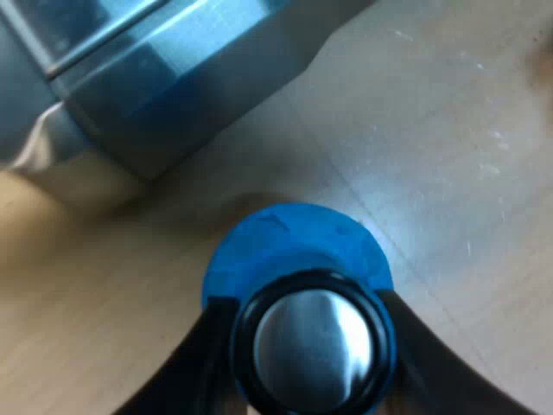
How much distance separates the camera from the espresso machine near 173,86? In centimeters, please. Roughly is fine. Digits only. 12
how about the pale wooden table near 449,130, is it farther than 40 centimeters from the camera No
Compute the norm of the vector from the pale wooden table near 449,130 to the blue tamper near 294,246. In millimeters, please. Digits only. 84
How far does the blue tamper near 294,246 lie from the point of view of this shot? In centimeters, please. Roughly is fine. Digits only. 12
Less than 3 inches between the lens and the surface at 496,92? No
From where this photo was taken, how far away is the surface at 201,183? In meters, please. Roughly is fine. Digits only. 0.17
